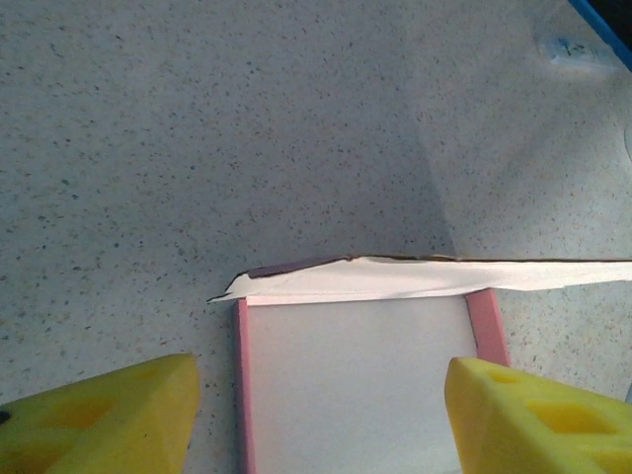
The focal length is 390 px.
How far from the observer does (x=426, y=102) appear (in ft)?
1.25

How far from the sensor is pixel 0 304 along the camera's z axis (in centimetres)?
21.2

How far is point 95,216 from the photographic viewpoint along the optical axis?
0.24 metres

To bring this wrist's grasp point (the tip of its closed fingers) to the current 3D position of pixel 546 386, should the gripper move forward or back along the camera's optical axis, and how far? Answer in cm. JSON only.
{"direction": "back", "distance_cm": 2.0}

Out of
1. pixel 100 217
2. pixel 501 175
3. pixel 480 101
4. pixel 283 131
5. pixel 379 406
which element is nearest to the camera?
pixel 100 217

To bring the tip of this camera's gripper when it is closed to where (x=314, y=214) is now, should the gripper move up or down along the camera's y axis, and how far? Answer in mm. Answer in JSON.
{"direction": "up", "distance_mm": 51}

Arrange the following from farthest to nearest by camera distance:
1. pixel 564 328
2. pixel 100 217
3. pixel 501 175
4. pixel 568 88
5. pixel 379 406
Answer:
pixel 568 88 > pixel 501 175 > pixel 564 328 > pixel 379 406 > pixel 100 217

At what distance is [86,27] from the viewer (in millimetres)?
279

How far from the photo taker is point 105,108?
0.872 feet

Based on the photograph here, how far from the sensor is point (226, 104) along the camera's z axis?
301mm

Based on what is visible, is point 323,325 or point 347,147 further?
point 347,147

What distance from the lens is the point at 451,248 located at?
0.33m

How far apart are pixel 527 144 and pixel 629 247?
0.534 feet

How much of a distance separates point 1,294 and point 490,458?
253mm

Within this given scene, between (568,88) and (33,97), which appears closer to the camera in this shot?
(33,97)

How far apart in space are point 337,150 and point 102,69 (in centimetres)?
18.5

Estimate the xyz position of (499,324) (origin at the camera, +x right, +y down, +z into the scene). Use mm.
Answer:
(141, 68, 294)

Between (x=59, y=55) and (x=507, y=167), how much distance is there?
0.40 metres

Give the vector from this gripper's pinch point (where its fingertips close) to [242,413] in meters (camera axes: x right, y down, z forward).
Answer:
(-0.046, 0.073, 0.138)

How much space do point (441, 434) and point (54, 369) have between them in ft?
0.84

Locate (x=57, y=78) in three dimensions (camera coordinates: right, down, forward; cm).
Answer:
(-17.7, -10.8, 26.1)

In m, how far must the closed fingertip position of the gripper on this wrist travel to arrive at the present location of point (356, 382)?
0.19

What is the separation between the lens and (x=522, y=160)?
40.5 cm

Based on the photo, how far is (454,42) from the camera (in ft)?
1.40

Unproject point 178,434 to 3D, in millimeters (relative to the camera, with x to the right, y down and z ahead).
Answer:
(-30, 43, 83)

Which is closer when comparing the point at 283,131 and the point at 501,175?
the point at 283,131

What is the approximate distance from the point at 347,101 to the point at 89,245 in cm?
23.7
